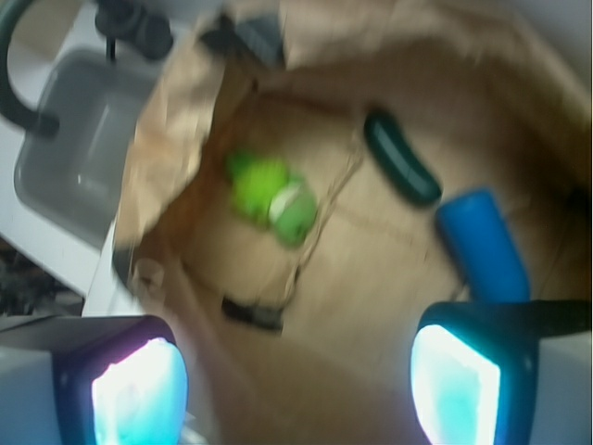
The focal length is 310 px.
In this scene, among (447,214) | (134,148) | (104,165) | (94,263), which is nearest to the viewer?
(134,148)

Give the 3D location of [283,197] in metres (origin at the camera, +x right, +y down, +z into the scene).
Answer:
(0.001, -0.019, 0.204)

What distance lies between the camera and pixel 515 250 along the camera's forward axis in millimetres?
174

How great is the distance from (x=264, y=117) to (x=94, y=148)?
0.260 meters

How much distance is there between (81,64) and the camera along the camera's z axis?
0.330 m

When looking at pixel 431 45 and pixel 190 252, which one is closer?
pixel 431 45

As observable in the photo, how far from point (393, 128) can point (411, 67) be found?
39 mm

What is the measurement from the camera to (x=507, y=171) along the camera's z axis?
7.93 inches

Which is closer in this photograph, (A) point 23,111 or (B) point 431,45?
(B) point 431,45

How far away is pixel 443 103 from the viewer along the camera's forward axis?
19.8 centimetres

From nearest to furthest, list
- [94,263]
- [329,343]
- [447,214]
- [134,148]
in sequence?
[134,148], [447,214], [329,343], [94,263]

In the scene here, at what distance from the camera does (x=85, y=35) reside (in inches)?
12.73

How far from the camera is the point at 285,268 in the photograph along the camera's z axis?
227mm

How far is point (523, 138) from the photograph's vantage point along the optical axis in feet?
0.615

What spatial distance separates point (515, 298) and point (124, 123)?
41.5cm

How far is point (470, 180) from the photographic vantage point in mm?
209

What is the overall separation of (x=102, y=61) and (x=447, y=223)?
371 millimetres

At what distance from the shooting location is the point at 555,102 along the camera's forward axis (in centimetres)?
14.2

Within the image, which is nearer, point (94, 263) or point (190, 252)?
point (190, 252)

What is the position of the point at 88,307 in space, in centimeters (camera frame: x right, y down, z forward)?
(-17.9, 7.4, 27.4)

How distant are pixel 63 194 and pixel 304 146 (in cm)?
30.3

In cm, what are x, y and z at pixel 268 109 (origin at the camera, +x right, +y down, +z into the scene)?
(-1.1, -9.2, 23.9)

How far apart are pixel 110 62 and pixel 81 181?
150 millimetres
